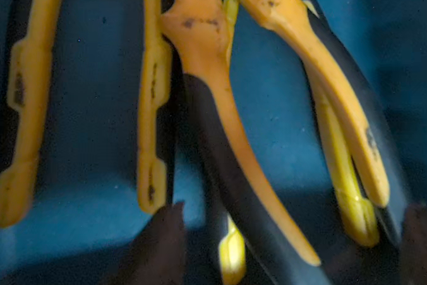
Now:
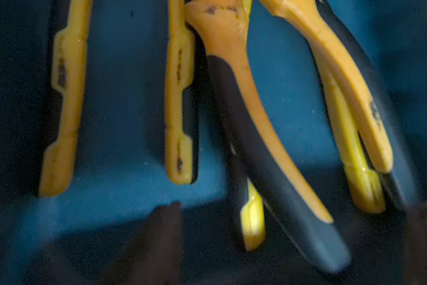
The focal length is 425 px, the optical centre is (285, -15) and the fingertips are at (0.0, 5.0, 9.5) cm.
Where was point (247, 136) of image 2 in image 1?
[225, 164]
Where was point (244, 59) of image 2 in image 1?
[224, 78]
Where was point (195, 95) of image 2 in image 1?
[170, 116]
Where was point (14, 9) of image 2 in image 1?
out of view
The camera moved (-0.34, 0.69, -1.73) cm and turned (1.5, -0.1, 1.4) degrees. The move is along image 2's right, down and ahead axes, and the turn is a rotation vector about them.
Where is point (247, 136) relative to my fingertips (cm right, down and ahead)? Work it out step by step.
Same point in image 1: (225, 164)
Lens distortion: small
With the camera's turn undone = (225, 164) rotated by (-1.5, 0.1, -1.4) degrees = (230, 179)
Shift in y = 179 - 136 = 43 px
Pixels from centre = 179 - (-15) = 194 px
Depth = (focal length * move down - pixels from centre * move ahead) / shift = (425 * 0.69 - 194 * (-1.73)) / 43 = (293.25 - (-335.62)) / 43 = 628.87 / 43 = 14.6 cm
Right of the camera ≈ -1.3 cm
Down from the camera ≈ 4.9 cm
Offset = (right, down, depth) - fingertips = (-1.3, 4.9, 14.6) - (0.0, 5.0, 9.5) = (-1.3, -0.1, 5.1) cm
Between the fingers? no
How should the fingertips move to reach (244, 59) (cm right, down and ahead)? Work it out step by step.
Same point in image 1: (224, 78)
Lens distortion: small
With the camera's turn undone = (224, 78) rotated by (-1.5, 0.1, -1.4) degrees = (227, 91)
Shift in y = 91 - 59 = 32 px
Pixels from centre = 91 - (-15) = 106 px
Depth = (focal length * move down - pixels from centre * move ahead) / shift = (425 * 0.69 - 106 * (-1.73)) / 32 = (293.25 - (-183.38)) / 32 = 476.63 / 32 = 14.9 cm
Right of the camera ≈ -1.4 cm
Down from the camera ≈ 2.4 cm
Offset = (right, down, depth) - fingertips = (-1.4, 2.4, 14.9) - (0.0, 5.0, 9.5) = (-1.4, -2.6, 5.4) cm
Between the fingers? no
